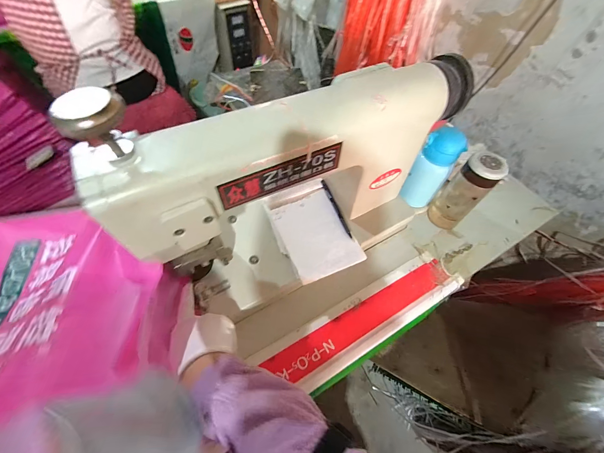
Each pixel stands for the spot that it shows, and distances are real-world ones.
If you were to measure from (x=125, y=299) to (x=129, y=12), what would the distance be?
1094 mm

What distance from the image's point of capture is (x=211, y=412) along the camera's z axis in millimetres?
244

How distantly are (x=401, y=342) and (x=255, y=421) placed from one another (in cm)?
87.5

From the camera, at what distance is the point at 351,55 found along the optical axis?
0.809m

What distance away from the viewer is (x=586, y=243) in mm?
685

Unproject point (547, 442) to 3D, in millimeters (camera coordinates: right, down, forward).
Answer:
(437, 386, 465)

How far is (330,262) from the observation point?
463 millimetres

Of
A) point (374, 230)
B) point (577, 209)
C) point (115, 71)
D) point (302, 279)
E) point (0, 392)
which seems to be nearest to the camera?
point (0, 392)

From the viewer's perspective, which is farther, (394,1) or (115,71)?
(115,71)

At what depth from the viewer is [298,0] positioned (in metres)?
1.119

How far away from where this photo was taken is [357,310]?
0.473 meters

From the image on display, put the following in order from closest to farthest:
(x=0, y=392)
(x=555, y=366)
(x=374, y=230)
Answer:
(x=0, y=392)
(x=374, y=230)
(x=555, y=366)

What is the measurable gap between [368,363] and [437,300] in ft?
2.290

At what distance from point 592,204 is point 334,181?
66.2cm

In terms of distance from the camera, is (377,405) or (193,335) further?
(377,405)

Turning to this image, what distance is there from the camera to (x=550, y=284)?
715 millimetres

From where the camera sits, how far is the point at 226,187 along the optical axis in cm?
28.7

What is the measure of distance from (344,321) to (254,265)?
188mm

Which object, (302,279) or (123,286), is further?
(302,279)

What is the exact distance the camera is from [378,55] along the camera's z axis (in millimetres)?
797

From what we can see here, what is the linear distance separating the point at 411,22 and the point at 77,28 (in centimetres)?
98.3

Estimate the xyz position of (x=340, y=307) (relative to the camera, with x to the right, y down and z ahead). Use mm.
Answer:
(70, 149, 480)

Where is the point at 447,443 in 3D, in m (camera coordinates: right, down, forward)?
(0.402, 0.599, 0.719)
